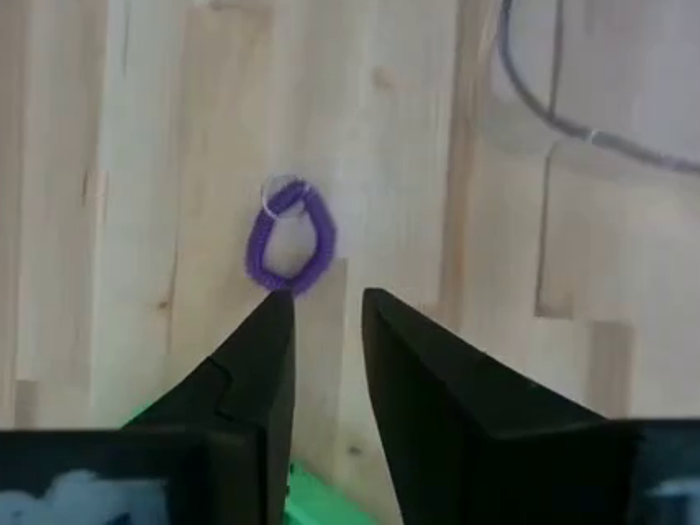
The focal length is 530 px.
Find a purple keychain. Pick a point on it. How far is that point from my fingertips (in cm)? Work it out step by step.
Where the fingertips would meet: pixel (339, 316), depth ≈ 10.9 cm
Purple keychain: pixel (299, 191), depth ≈ 26.0 cm
Forward = object depth − fingertip depth = 26.0 − 10.9 = 15.1 cm
Right of the fingertips ≈ -0.5 cm
Down from the fingertips ≈ -3.5 cm
Total distance = √(forward² + right² + down²) = √(15.1² + (-0.5)² + (-3.5)²) = 15.5 cm
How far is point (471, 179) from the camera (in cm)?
24.9
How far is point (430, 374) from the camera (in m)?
0.07
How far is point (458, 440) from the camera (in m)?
0.07
